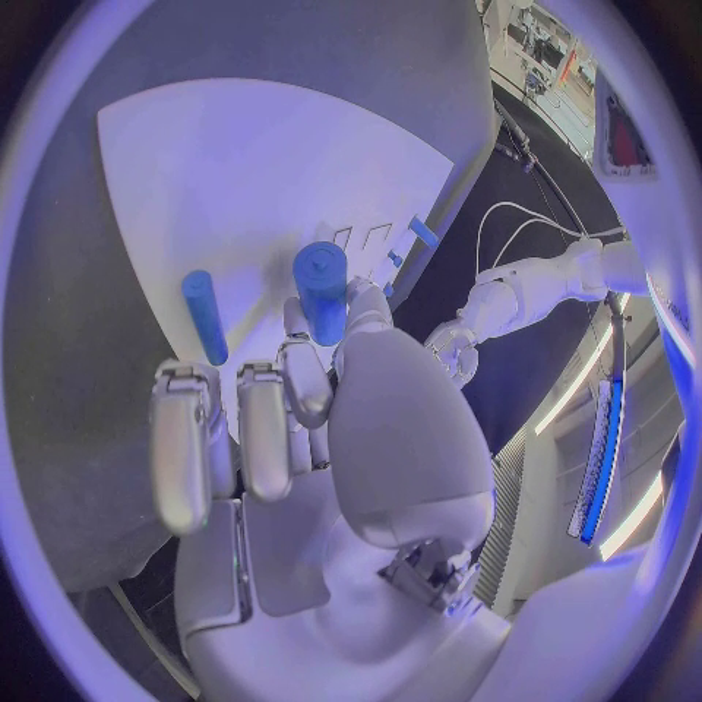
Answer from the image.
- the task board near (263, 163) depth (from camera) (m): 0.069
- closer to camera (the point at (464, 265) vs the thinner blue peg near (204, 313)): thinner blue peg near (204, 313)
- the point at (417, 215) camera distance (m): 0.254
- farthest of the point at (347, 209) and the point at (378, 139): point at (347, 209)
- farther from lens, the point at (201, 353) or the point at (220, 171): point at (201, 353)
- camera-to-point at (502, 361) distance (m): 0.794
